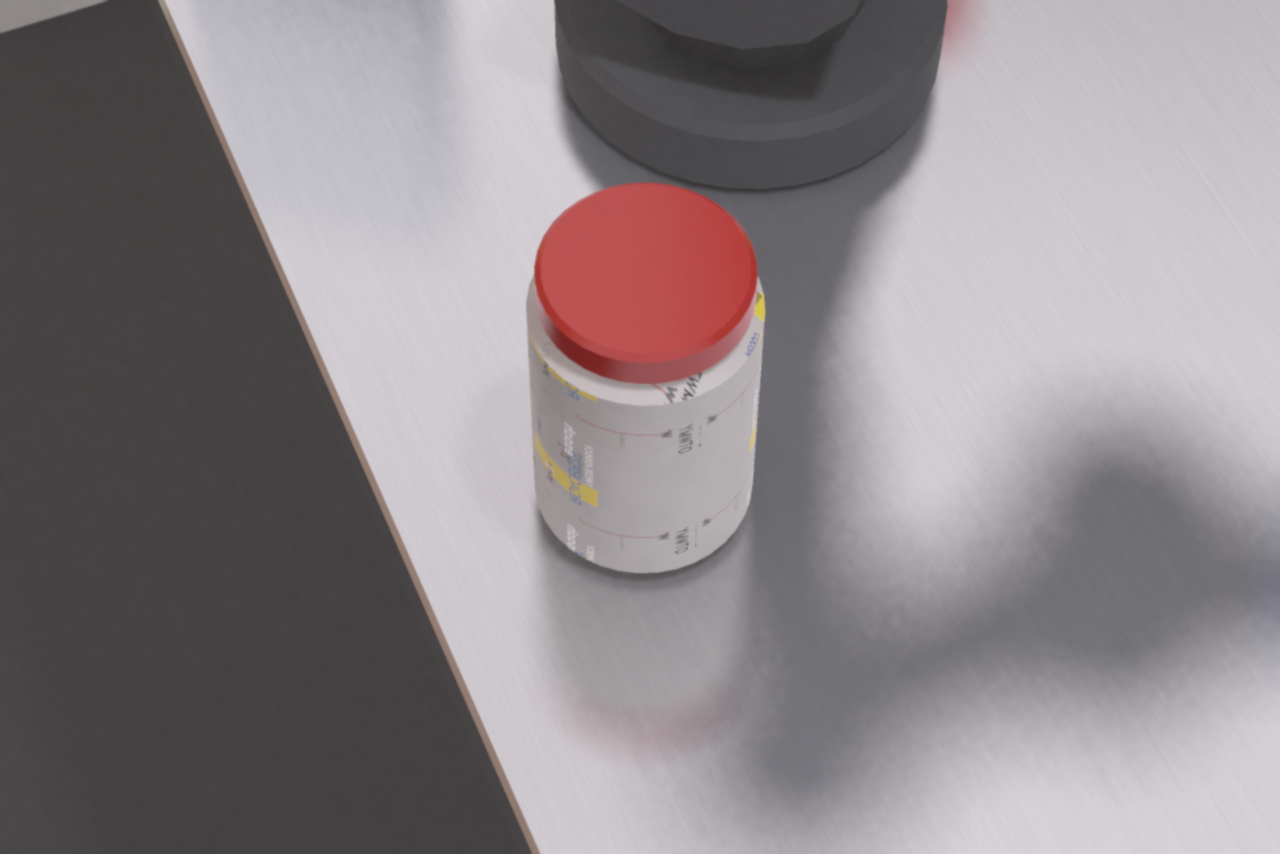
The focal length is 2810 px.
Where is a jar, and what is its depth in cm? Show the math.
Pixel: (644, 376)
Edge pixels: (529, 378), (759, 378)
Size in the image = 759 − 529 = 230 px
Actual size ≈ 7.0 cm
Depth = focal length × actual size ÷ size in the image = 2810 × 7.0 ÷ 230 = 85.5 cm
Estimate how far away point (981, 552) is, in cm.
92.4
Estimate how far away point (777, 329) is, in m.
0.973
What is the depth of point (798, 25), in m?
0.937
